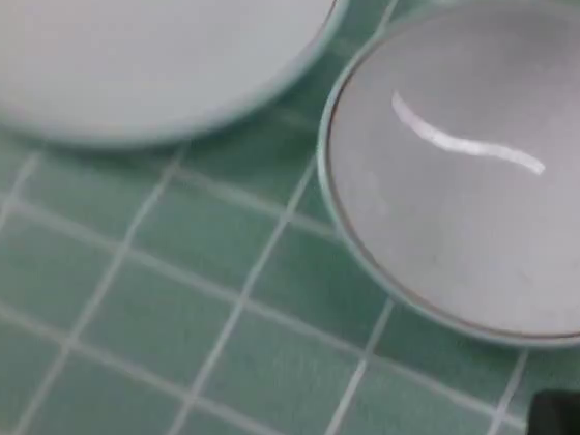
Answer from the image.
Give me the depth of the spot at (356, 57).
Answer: 34.4 cm
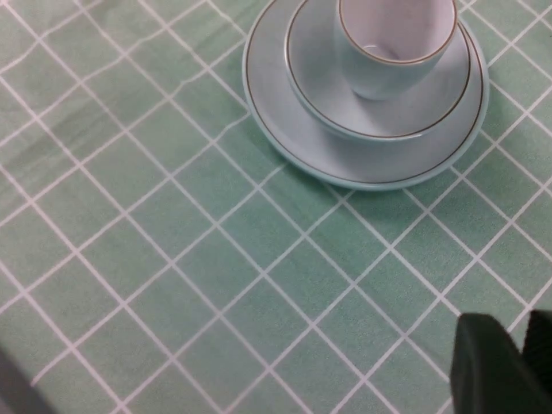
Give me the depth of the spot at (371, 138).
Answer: 35.1 cm
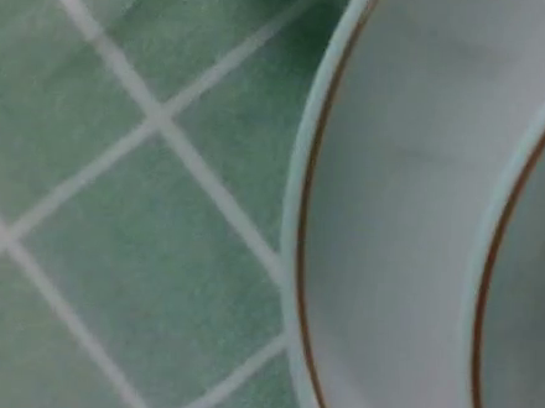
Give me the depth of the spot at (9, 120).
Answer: 21.2 cm
